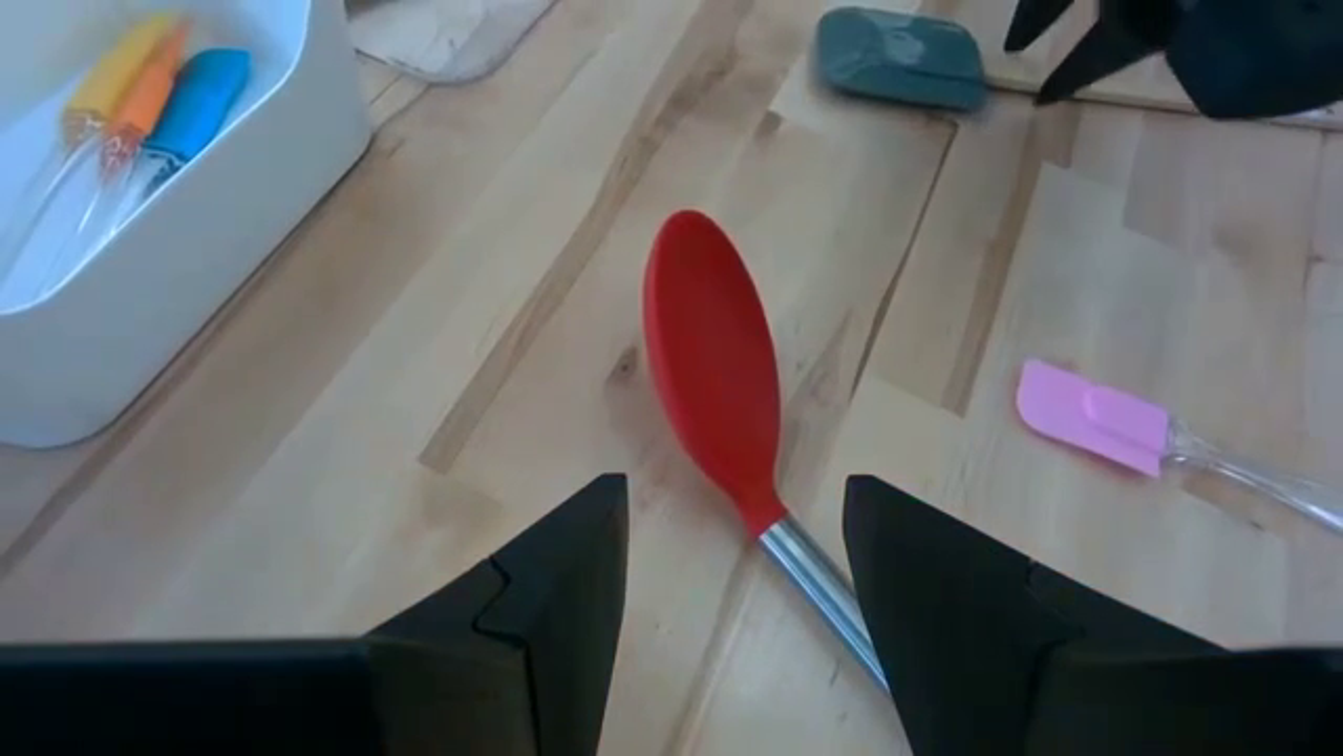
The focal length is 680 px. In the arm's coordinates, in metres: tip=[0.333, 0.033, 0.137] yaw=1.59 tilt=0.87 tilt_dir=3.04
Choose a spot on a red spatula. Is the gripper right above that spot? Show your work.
Red spatula: pixel (706, 326)
Spot straight below the gripper: (654, 636)
Gap right in the image ≈ 0.011 m
Gap up in the image ≈ 0.090 m
Image right, in the arm's axes = (cos(yaw), sin(yaw)) = (cos(1.59), sin(1.59)) = (-0.019, 1.000)
Image up, in the arm's axes = (-sin(yaw), cos(yaw)) = (-1.000, -0.019)
Move = gap right · image right + gap up · image up = 0.011 · (-0.019, 1.000) + 0.090 · (-1.000, -0.019) = (-0.090, 0.009) m
Goal = tip + move = (0.333, 0.033) + (-0.090, 0.009) = (0.243, 0.042) m
Distance to move = √((-0.090)² + 0.009²) = 0.090 m
Lined up (within 0.02 m)? 0.090 ≥ 0.02, so no
